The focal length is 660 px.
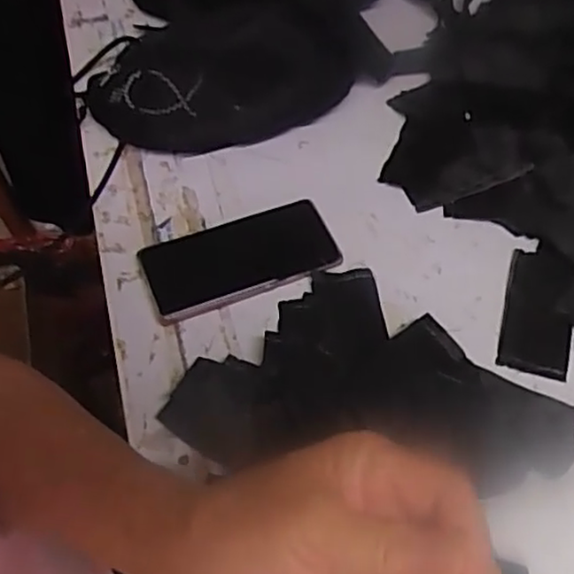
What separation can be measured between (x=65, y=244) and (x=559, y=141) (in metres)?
1.099

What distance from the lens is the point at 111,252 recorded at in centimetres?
57.8

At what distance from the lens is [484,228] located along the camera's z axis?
0.603m

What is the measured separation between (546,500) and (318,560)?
1.044 ft

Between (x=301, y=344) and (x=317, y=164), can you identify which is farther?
(x=317, y=164)

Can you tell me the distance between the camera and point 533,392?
1.688 feet

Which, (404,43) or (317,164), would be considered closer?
(317,164)

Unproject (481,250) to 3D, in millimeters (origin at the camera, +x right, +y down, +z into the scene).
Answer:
(173, -33, 592)

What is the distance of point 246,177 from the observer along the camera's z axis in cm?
62.5

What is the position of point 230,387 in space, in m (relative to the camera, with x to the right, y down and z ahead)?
(-0.042, 0.075, 0.488)

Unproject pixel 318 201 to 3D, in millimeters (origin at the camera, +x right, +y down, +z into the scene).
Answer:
(29, -78, 608)

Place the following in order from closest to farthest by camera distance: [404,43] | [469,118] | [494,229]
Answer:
1. [494,229]
2. [469,118]
3. [404,43]

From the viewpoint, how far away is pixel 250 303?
54.8 cm

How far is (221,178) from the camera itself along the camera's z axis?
2.055ft

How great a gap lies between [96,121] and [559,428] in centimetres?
49.8

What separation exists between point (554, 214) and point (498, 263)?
6.4cm

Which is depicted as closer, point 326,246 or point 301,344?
point 301,344

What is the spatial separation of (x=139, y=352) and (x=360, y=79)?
0.361 meters

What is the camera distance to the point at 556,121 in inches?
24.56

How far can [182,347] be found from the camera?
20.84 inches

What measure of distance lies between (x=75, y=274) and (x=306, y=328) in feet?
3.293

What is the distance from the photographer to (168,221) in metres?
0.597

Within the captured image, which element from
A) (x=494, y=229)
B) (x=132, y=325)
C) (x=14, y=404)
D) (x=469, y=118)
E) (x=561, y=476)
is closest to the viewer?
(x=14, y=404)
